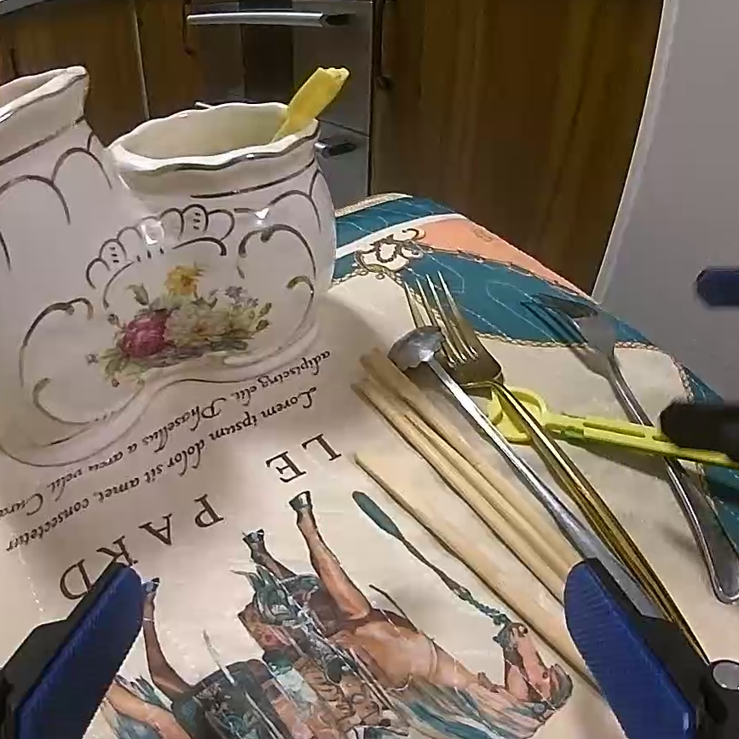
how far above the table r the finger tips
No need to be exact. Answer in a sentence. The drop is 0.03 meters.
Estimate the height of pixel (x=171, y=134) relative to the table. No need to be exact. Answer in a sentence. It's 0.09 meters up.
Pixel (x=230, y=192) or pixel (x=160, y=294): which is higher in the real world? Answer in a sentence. Pixel (x=230, y=192) is higher.
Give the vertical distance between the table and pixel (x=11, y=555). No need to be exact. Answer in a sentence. It's 0.00 meters up.
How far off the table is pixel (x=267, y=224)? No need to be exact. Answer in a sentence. It's 0.07 meters up.
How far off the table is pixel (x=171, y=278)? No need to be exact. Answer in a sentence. Its height is 0.06 meters.
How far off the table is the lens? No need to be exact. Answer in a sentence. It's 0.15 meters up.
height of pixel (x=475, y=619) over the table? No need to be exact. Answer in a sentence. It's 0.00 meters up.
